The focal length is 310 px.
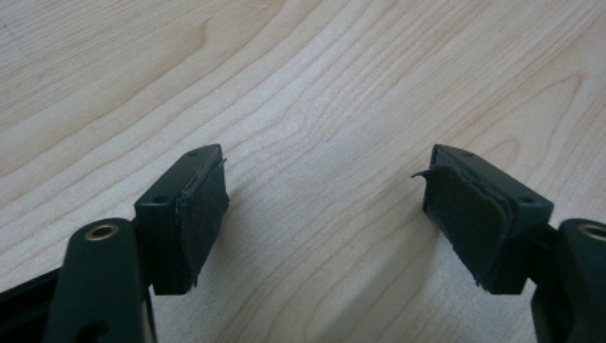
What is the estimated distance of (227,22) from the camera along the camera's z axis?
0.14m

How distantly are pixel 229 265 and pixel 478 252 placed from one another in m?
0.07

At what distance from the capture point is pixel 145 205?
0.06m

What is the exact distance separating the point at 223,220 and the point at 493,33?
0.477 feet

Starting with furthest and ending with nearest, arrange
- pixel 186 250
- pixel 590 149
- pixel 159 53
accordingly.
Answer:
1. pixel 159 53
2. pixel 590 149
3. pixel 186 250

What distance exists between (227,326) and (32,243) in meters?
0.07

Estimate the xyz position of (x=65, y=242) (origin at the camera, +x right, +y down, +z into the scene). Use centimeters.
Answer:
(-7.7, 2.3, 10.0)

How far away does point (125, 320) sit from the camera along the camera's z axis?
1.75 inches

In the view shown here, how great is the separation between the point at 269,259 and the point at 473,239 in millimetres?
58

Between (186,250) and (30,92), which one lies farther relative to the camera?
(30,92)

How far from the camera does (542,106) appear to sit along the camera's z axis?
0.406 feet

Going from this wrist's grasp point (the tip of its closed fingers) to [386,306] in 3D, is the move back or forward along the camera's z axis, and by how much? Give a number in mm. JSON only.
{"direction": "back", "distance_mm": 20}

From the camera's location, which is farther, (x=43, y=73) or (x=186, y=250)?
(x=43, y=73)

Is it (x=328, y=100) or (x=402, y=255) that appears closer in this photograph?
(x=402, y=255)

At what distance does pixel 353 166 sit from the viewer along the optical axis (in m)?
0.11

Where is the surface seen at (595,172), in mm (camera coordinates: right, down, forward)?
(105, 0, 111)

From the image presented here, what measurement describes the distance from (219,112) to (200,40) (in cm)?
4.2

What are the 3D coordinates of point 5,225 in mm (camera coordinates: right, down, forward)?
(-99, 18, 102)

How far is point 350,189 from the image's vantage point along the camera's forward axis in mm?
108

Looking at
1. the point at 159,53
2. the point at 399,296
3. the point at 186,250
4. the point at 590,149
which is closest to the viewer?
the point at 186,250

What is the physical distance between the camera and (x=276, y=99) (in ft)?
0.41

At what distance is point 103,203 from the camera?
10.6 centimetres

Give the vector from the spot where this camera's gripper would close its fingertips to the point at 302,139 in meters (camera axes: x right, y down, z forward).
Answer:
(-0.010, -0.014, 0.005)

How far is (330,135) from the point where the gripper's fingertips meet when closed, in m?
0.02

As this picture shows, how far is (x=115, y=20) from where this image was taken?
0.477ft

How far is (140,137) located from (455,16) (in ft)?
0.49

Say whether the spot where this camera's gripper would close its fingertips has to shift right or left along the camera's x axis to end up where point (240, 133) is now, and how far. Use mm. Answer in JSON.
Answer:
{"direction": "left", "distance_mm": 34}
